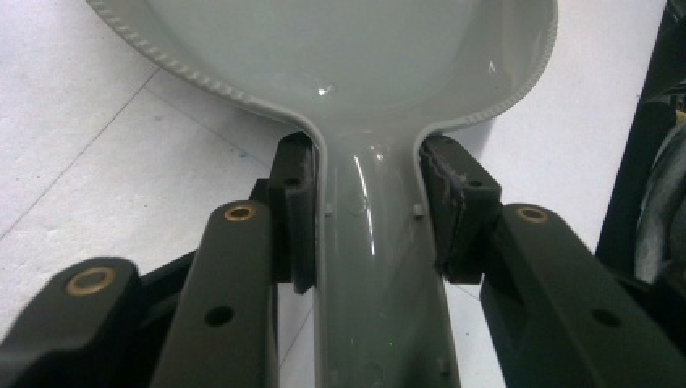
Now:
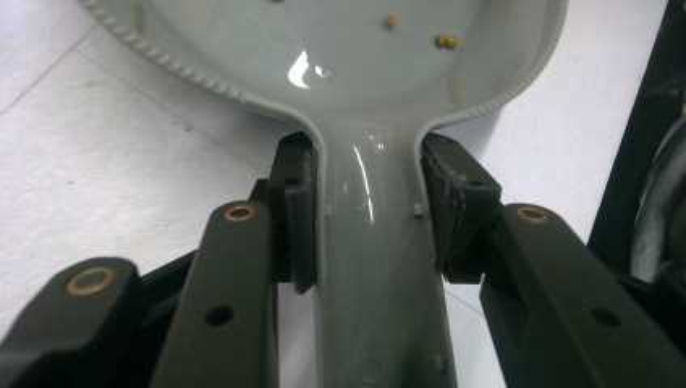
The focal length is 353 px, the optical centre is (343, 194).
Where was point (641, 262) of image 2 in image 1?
[644, 265]
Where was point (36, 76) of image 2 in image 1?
[106, 108]
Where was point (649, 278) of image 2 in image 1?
[651, 280]
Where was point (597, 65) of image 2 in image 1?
[597, 84]
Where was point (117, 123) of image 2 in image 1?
[174, 147]
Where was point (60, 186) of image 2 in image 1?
[129, 204]
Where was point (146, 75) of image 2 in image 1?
[198, 104]
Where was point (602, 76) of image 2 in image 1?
[601, 94]
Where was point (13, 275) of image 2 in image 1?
hidden
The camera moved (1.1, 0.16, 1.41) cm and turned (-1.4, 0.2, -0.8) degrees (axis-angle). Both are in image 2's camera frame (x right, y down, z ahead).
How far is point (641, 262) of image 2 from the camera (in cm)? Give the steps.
Same point in image 1: (644, 265)
Lens distortion: small
Corrected for the turn = (644, 265) rotated by (1.4, -0.2, 0.8) degrees = (640, 260)
Parallax in y = 260 − 262 = -2 px, too small to triangulate
Depth by eye ≈ 22.3 cm
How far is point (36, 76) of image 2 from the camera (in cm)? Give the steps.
Same point in image 1: (106, 108)
Lens distortion: small
Corrected for the turn = (106, 108) rotated by (1.4, -0.2, 0.8) degrees = (104, 95)
Parallax in x = 104 − 36 = 68 px
Pixels from centre = 104 − 343 = -239 px
Depth = (focal length × move right − pixels from centre × move ahead) ÷ parallax = (353 × 1.1 − (-239) × 1.41) ÷ 68 = (388.3 − (-336.99)) ÷ 68 = 725.29 ÷ 68 = 10.7 cm
